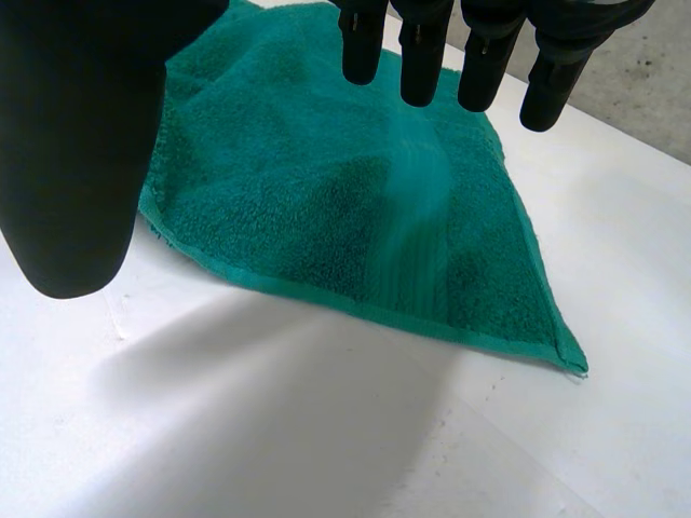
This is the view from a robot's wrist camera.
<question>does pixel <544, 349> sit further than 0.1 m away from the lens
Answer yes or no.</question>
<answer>yes</answer>
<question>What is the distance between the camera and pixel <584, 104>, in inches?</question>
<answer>~22.2 in</answer>
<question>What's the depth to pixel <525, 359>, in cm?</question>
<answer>~18.9 cm</answer>
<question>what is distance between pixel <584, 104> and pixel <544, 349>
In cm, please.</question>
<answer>~50.1 cm</answer>
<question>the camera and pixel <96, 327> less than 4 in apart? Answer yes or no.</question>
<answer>no</answer>
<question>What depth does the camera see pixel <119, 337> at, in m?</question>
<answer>~0.145 m</answer>
